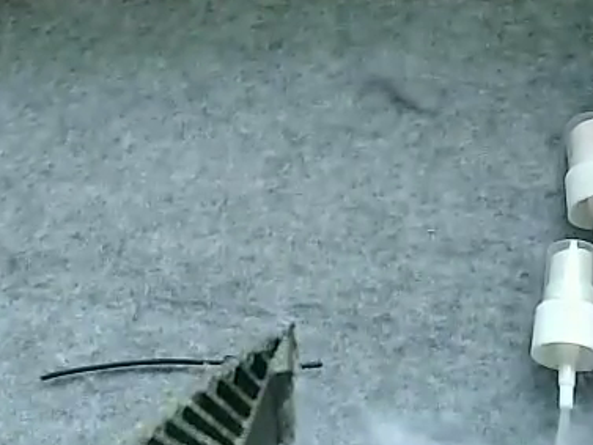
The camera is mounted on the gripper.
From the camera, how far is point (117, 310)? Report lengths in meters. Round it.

It's about 0.29 m away.

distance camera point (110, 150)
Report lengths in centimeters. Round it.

That's 33 cm.

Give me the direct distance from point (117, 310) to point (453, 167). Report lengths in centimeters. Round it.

Somewhere around 15 cm.

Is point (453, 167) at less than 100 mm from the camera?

no

